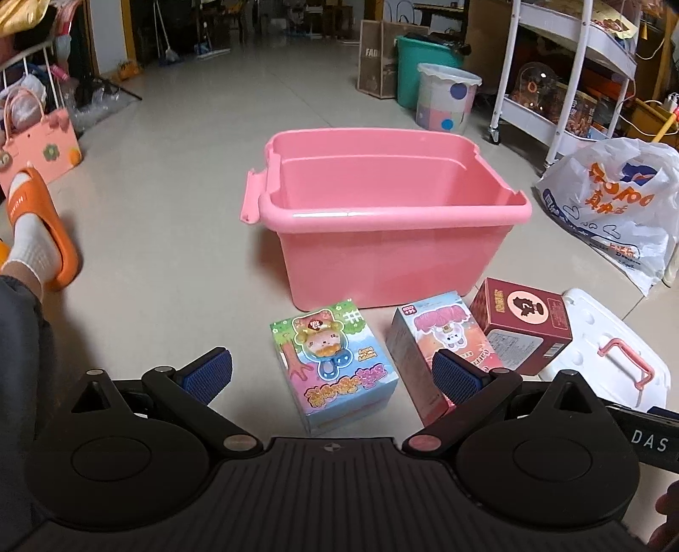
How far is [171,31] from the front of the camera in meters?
2.036

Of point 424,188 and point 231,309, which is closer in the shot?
point 231,309

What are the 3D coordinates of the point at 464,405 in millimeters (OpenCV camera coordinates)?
(36, 35, 74)

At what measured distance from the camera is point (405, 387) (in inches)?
12.32

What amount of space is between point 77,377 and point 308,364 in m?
0.312

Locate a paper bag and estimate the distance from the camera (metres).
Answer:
(374, 59), 0.925 metres

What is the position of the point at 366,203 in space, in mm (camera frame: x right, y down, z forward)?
(47, -104, 440)

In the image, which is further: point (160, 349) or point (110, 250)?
point (110, 250)

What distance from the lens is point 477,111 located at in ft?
3.278

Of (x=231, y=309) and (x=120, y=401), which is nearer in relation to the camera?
(x=120, y=401)

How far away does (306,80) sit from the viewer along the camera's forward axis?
1190 millimetres

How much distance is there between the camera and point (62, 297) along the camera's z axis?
0.368 meters

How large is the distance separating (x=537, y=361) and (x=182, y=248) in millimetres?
508

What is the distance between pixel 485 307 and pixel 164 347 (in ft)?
1.182

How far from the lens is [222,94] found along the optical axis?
3.492 feet

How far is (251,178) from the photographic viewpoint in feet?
1.130

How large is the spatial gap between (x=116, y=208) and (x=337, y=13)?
3.796m

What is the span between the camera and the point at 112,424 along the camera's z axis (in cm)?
5.6
